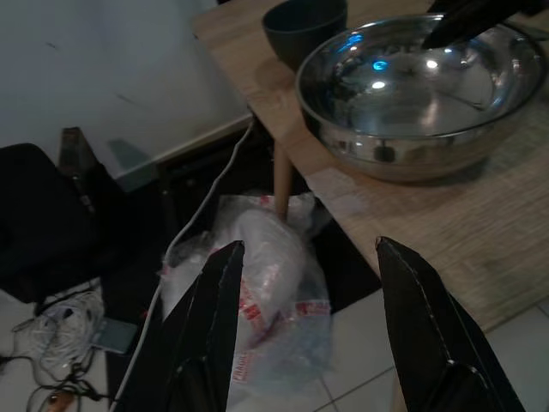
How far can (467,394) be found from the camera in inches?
2.46

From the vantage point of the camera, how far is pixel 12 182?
83.7 cm

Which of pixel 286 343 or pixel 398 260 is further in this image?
pixel 286 343

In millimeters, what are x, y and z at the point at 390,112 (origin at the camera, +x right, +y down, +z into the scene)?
(98, -80, 303)

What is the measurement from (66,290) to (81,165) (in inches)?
15.59

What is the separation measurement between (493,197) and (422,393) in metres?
0.229

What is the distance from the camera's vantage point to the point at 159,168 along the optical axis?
1.122 meters

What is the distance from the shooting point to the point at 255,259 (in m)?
0.748

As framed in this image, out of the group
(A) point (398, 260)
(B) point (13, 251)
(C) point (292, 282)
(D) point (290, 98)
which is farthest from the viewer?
(B) point (13, 251)

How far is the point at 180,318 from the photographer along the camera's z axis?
74mm

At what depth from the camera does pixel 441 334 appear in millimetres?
68

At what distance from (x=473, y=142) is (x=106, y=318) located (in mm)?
1013

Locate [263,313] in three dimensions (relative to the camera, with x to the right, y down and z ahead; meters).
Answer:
(-0.028, 0.222, 0.709)

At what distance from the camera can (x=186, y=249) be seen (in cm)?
89.3

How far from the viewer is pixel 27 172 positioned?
0.834 meters

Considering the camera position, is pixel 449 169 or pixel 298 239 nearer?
pixel 449 169

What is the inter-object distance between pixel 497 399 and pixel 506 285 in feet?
0.607

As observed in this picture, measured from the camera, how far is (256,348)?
28.93 inches

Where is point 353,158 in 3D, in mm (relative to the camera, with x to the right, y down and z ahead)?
(54, -32, 246)

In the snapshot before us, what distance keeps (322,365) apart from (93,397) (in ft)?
1.836

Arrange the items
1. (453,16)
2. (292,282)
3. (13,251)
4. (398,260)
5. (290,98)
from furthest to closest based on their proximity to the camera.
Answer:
(13,251) > (292,282) > (290,98) > (453,16) > (398,260)

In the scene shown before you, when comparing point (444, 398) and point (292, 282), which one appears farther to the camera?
point (292, 282)

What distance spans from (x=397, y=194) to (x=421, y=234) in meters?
0.041
